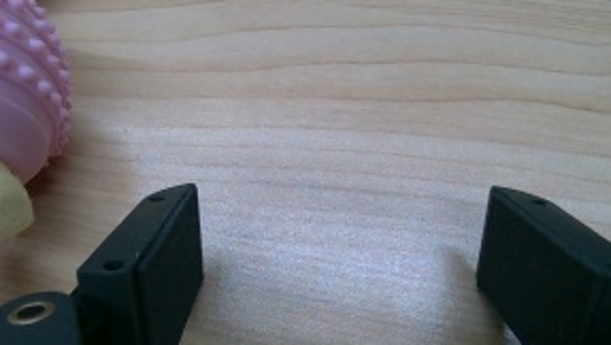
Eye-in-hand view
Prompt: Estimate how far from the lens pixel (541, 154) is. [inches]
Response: Looks like 5 in.

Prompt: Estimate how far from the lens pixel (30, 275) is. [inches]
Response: Looks like 4 in.

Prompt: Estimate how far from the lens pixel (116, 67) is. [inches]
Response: Looks like 5 in.

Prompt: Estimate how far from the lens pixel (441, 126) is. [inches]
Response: Looks like 5 in.

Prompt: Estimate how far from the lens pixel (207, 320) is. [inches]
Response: Looks like 4 in.

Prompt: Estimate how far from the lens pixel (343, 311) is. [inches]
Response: Looks like 4 in.

